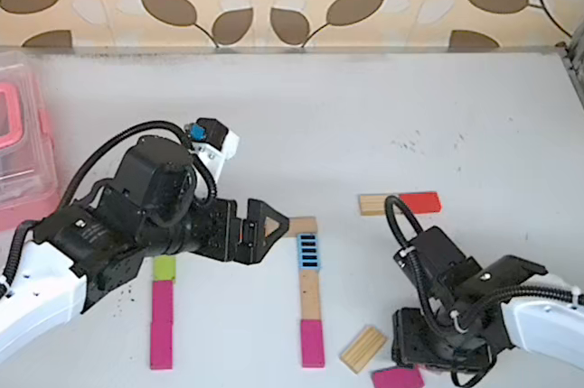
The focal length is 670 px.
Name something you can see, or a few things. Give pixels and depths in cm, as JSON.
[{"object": "blue striped block", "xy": [310, 250], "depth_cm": 95.6}, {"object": "natural wood block upright", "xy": [309, 280], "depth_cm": 93.5}]
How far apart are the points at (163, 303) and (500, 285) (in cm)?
46.0
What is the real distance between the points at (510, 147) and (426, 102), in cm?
15.5
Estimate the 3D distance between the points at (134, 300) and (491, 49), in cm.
81.5
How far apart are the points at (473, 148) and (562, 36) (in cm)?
34.0
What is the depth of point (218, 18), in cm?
121.1
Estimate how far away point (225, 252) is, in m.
0.685
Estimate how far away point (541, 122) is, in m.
1.135
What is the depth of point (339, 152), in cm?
109.1
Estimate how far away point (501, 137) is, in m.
1.109
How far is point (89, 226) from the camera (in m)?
0.589
